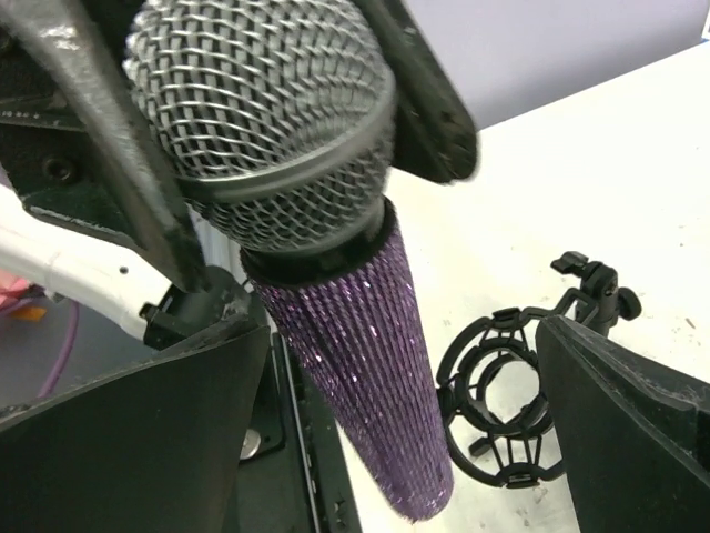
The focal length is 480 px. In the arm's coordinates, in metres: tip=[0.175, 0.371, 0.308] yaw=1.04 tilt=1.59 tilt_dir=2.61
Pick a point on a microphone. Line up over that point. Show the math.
Microphone: at (264, 83)
Where the gripper would land: (399, 324)
Gap right in the picture ~ -0.002 m
Gap up in the picture ~ -0.012 m, ignoring height (the point only appears above the landing spot because of the viewpoint)
Picture right, in the arm's axes = (cos(yaw), sin(yaw)) = (cos(1.04), sin(1.04)) = (0.506, 0.862)
Picture up, in the arm's axes = (-sin(yaw), cos(yaw)) = (-0.862, 0.506)
Move = gap right * picture right + gap up * picture up = -0.002 * (0.506, 0.862) + (-0.012) * (-0.862, 0.506) = (0.009, -0.008) m
Target = tip + move = (0.175, 0.371) + (0.009, -0.008) = (0.184, 0.363) m
Length of the move = sqrt(0.009**2 + (-0.008)**2) = 0.012 m
Lined up to begin with (within 0.02 m)? 0.012 < 0.02, so yes
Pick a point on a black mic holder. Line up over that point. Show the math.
Black mic holder: at (607, 302)
Where the gripper would land: (399, 324)
Gap right in the picture ~ 0.094 m
Gap up in the picture ~ 0.085 m
Picture right, in the arm's axes = (cos(yaw), sin(yaw)) = (cos(1.04), sin(1.04)) = (0.506, 0.862)
Picture up, in the arm's axes = (-sin(yaw), cos(yaw)) = (-0.862, 0.506)
Move = gap right * picture right + gap up * picture up = 0.094 * (0.506, 0.862) + 0.085 * (-0.862, 0.506) = (-0.026, 0.124) m
Target = tip + move = (0.175, 0.371) + (-0.026, 0.124) = (0.149, 0.495) m
Length of the move = sqrt((-0.026)**2 + 0.124**2) = 0.127 m
Lined up to begin with (within 0.02 m)? 0.127 >= 0.02, so no
